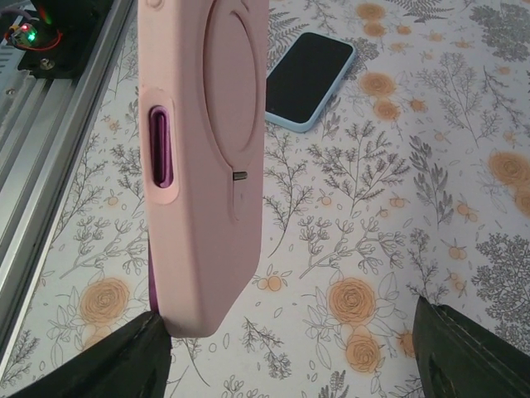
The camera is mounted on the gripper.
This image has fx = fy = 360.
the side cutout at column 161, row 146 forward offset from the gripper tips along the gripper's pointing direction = 1.1 cm.
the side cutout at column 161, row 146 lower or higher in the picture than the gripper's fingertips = Higher.
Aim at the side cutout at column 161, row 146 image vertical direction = Up.
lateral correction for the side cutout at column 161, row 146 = Left.
